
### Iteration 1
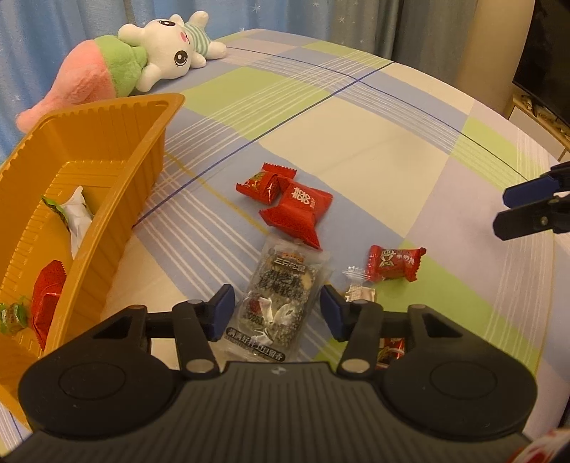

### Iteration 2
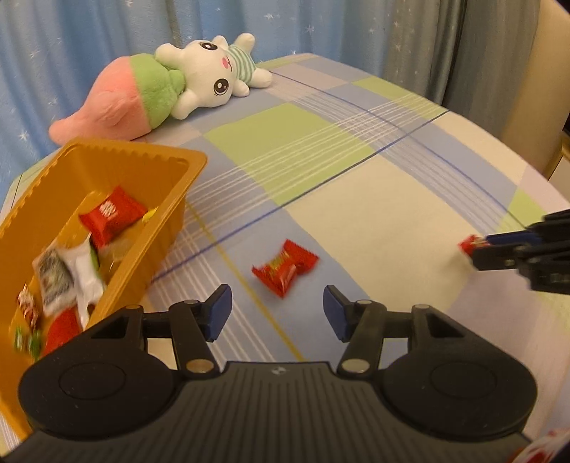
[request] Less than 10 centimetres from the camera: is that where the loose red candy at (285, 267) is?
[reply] no
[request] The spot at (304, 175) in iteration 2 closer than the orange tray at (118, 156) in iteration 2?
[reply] no
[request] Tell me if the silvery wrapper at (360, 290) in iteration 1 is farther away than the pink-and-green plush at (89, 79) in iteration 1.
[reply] no
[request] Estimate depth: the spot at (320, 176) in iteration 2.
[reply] around 27.8 centimetres
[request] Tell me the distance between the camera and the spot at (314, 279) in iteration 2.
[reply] around 20.7 centimetres
